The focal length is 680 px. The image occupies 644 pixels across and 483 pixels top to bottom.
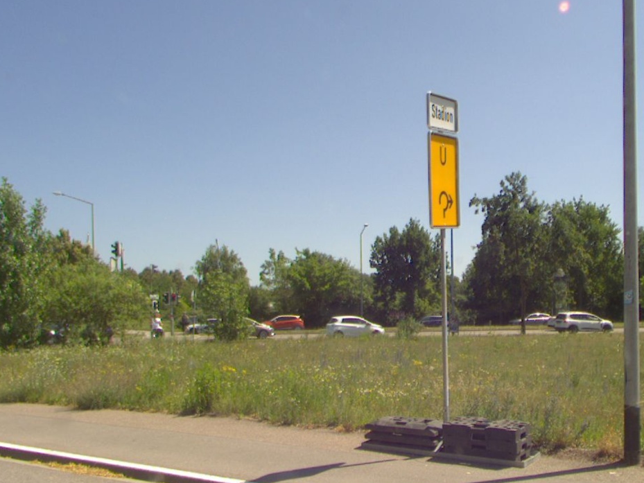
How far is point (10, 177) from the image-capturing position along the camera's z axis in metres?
26.3

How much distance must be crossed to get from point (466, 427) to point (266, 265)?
65.7 meters

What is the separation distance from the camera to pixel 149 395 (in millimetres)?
10937

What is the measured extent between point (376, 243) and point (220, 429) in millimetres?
61989

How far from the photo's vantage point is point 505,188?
45628 mm

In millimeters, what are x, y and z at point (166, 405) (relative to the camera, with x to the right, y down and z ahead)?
(-2341, 2401, 10516)

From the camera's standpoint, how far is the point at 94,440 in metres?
8.34

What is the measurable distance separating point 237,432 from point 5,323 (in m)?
20.8

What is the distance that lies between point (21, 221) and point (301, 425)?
67.9ft

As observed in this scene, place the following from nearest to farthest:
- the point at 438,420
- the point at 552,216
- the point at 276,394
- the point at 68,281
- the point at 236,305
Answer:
the point at 438,420, the point at 276,394, the point at 68,281, the point at 236,305, the point at 552,216

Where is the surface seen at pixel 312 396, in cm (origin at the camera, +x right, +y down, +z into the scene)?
(-13, 202, 917)

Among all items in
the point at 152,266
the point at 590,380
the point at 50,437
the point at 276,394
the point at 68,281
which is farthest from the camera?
the point at 152,266

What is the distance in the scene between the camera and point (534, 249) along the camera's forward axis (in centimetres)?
4309

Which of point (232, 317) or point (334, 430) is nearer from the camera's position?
point (334, 430)

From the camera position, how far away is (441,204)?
6.97m

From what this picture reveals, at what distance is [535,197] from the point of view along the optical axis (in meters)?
46.0

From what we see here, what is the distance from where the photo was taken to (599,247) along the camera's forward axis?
226 feet

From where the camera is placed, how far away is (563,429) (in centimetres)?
660

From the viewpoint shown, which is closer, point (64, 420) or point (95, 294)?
point (64, 420)

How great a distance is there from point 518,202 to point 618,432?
1568 inches

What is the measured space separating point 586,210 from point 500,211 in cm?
3033

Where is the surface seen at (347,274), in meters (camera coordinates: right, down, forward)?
(2.96, 3.50, 75.62)

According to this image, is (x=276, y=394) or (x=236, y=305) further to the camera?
(x=236, y=305)
